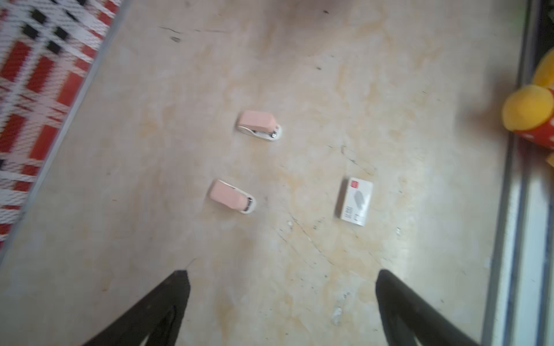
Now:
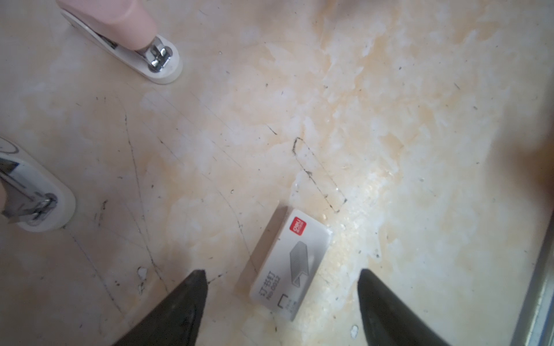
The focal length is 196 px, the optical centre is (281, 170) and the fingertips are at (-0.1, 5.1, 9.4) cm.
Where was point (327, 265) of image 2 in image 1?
[374, 202]
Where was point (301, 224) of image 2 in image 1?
[356, 183]
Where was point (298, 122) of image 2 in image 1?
[341, 138]
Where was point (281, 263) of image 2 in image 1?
[351, 201]
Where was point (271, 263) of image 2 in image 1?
[346, 203]
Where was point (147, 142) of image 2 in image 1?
[276, 167]
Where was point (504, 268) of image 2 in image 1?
[481, 180]
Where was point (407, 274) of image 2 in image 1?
[420, 198]
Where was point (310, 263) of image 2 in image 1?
[365, 199]
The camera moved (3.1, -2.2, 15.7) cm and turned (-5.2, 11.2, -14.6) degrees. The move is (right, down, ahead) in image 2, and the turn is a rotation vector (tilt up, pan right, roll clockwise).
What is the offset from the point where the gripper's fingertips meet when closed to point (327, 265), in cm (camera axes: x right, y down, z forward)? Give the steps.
In image 1: (374, 202)
Lens distortion: small
With the camera's turn undone = (374, 202) rotated by (5.2, -11.2, 14.6) degrees = (322, 199)
Disparity in y = 199 - 265 = -66 px
Pixels from centre = 199 - 170 = 29 px
Depth = (focal length * move down - pixels from centre * move ahead) / disparity = (196 * (-2.2) - 29 * 15.7) / (-66) = (-431.2 - 455.3) / (-66) = -886.5 / (-66) = 13.4 cm
Right of the camera: about 3.2 cm
Down from the camera: about 6.1 cm
From the fingertips = (right, down, depth) - fingertips = (3.2, 6.1, 13.4) - (-0.1, 5.1, 9.4) = (3.3, 1.0, 4.0) cm
Is that point where the fingertips would close? no
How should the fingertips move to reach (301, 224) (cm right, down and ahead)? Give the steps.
In image 1: (356, 183)
Lens distortion: small
With the camera's turn undone = (356, 183) rotated by (5.2, -11.2, 14.6) degrees = (312, 178)
Disparity in y = 178 - 224 = -46 px
Pixels from centre = 178 - 170 = 8 px
Depth = (focal length * move down - pixels from centre * move ahead) / disparity = (196 * (-2.2) - 8 * 15.7) / (-46) = (-431.2 - 125.6) / (-46) = -556.8 / (-46) = 12.1 cm
Right of the camera: about 1.3 cm
Down from the camera: about 3.1 cm
From the fingertips = (right, down, depth) - fingertips = (1.3, 3.1, 12.1) - (-0.1, 5.1, 9.4) = (1.4, -2.0, 2.7) cm
Is that point where the fingertips would close? no
